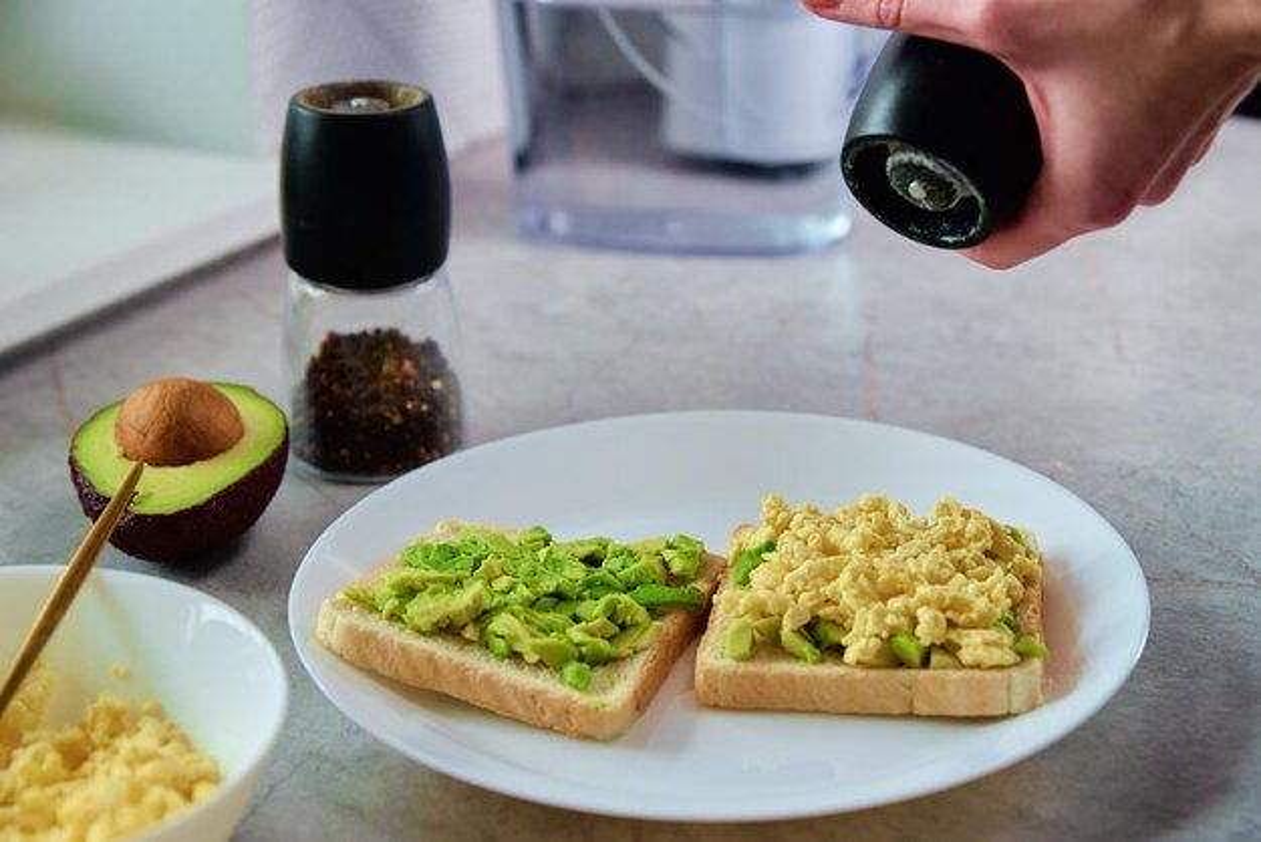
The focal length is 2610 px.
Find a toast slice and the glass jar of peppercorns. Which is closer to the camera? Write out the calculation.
Toast slice: pixel (514, 673), depth: about 78.7 cm
Glass jar of peppercorns: pixel (369, 281), depth: about 93.9 cm
Depths: 78.7 < 93.9
Closer to the camera: toast slice
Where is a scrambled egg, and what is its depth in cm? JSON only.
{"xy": [891, 575], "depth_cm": 78.8}
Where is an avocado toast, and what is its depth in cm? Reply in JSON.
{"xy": [530, 621], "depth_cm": 80.5}
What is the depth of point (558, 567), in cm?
83.7
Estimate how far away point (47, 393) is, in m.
1.058
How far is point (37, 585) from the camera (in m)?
0.772
